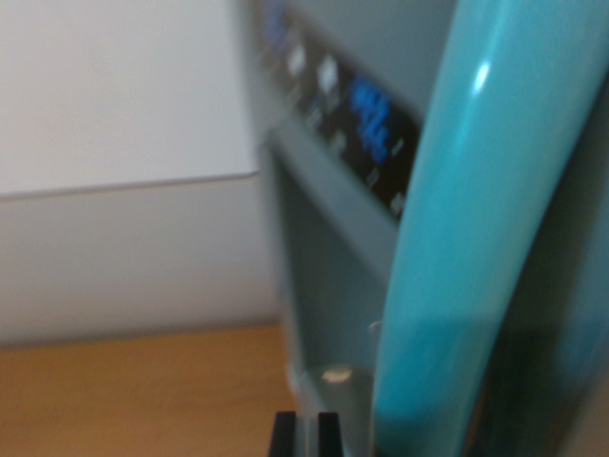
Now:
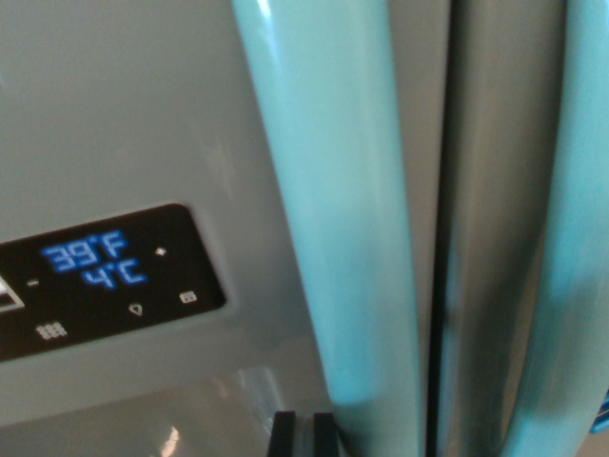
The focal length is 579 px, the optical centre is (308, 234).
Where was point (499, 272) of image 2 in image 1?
out of view
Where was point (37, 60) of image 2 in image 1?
out of view
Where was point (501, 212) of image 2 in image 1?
out of view
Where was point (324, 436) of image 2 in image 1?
on the gripper
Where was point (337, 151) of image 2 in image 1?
out of view
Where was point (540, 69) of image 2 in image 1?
out of view
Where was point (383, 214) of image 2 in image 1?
out of view
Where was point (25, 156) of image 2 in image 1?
out of view
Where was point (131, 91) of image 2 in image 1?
out of view
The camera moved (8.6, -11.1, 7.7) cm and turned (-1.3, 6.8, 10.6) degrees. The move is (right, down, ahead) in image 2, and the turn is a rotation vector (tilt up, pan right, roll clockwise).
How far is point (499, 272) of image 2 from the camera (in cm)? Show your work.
Match in image 1: out of view, so can't triangulate
Depth: about 13.7 cm
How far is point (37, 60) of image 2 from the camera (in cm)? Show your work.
Match in image 1: out of view, so can't triangulate
Depth: about 11.6 cm
